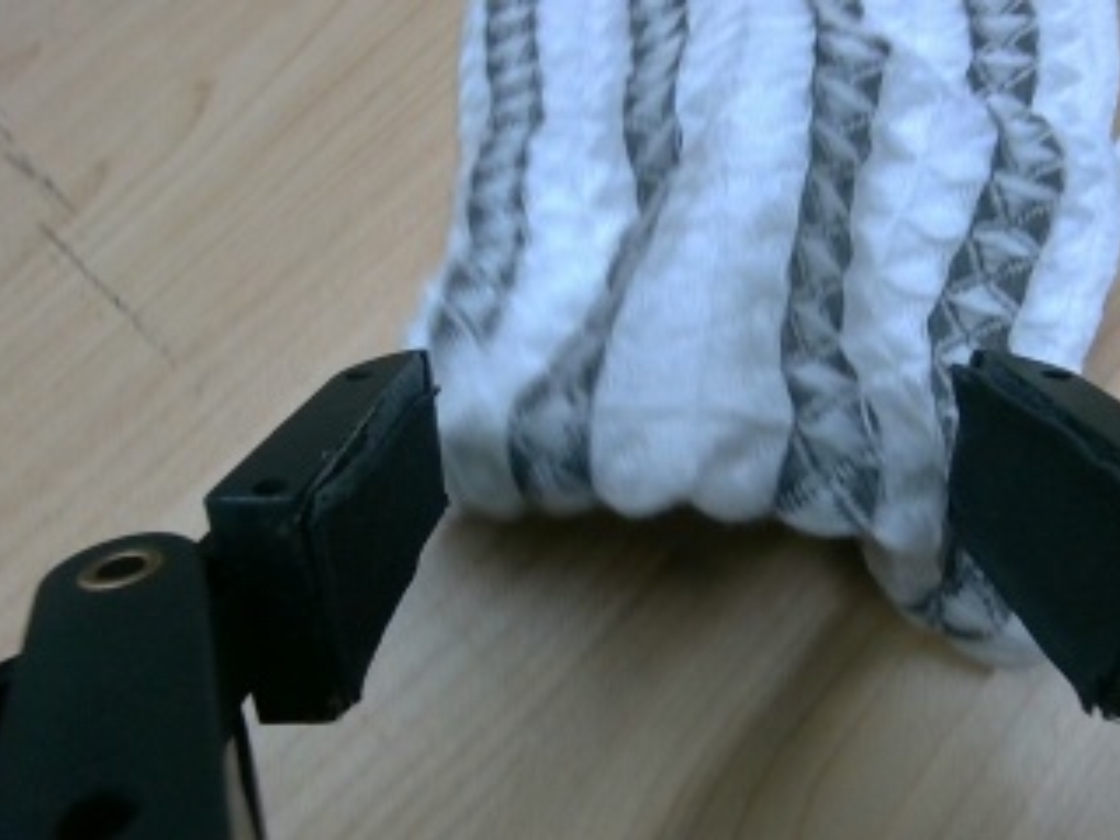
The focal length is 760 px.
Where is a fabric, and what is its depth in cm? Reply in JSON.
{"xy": [792, 194], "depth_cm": 12.2}
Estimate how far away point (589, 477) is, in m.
0.108
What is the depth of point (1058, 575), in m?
0.081
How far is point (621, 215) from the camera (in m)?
0.133
